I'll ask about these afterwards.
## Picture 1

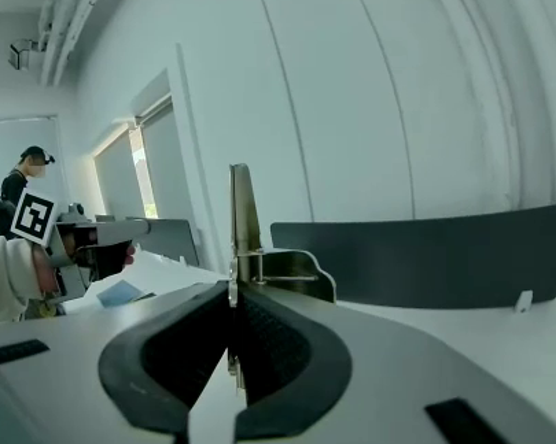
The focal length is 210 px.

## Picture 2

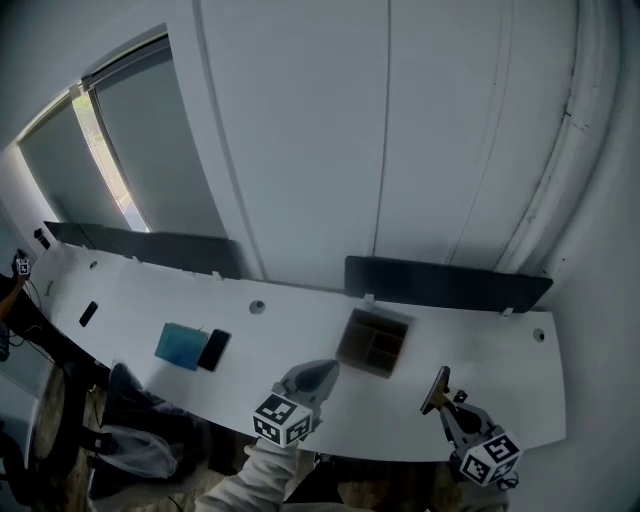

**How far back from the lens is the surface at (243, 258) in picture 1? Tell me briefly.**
Looks like 13.0 cm.

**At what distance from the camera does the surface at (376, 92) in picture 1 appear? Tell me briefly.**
Approximately 49.5 cm.

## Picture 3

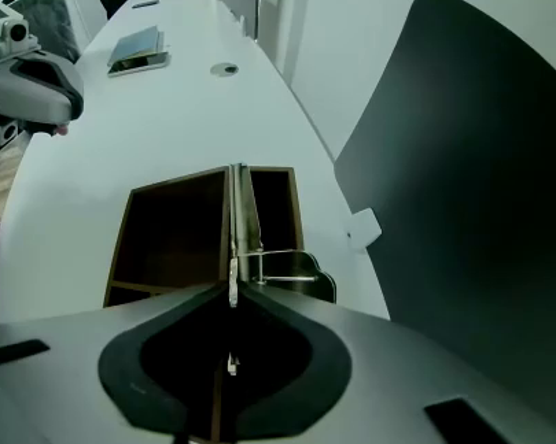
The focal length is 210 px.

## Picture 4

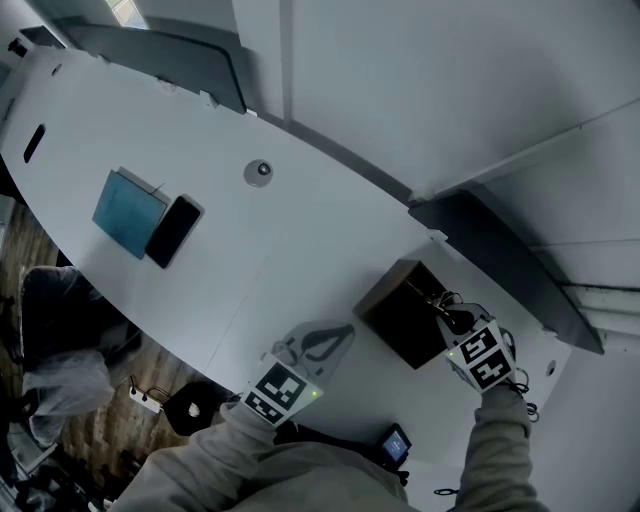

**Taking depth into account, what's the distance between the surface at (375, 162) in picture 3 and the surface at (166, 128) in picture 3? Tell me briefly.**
Roughly 32.7 cm.

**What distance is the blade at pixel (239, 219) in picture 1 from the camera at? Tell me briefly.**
Somewhere near 13.4 cm.

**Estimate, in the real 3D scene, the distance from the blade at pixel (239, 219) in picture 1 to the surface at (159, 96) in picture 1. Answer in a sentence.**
My estimate is 138.5 cm.

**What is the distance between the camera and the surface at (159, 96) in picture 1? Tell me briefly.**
Close to 101.7 cm.

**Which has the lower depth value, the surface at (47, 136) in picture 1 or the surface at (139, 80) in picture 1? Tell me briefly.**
Looks like the surface at (139, 80) in picture 1.

